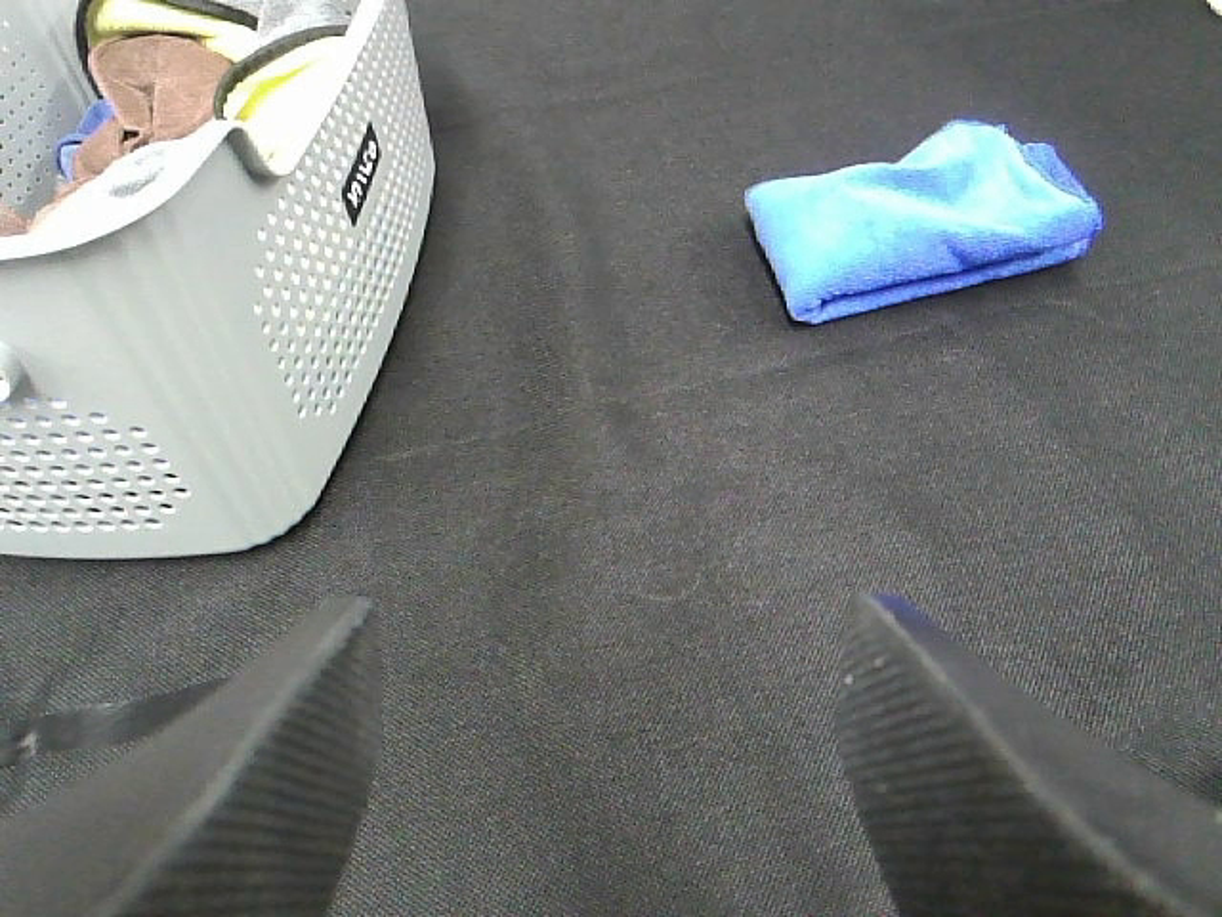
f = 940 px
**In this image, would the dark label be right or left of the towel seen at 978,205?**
left

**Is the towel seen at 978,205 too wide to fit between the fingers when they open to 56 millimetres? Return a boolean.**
true

